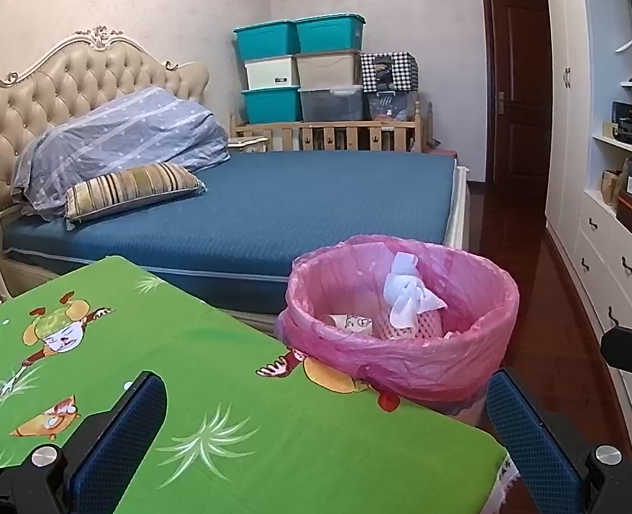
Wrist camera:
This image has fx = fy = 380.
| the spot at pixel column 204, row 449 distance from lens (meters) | 0.2 |
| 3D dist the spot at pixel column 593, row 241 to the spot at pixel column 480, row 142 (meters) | 2.4 |
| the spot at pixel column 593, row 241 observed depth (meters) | 1.4 |
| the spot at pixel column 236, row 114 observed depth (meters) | 3.5 |
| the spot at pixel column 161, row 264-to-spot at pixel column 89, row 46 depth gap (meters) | 0.8 |
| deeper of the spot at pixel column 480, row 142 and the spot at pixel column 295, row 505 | spot at pixel column 480, row 142 |
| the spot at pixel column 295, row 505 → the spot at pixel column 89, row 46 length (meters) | 2.6 |
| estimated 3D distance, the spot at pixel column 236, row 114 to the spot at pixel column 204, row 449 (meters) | 3.6 |
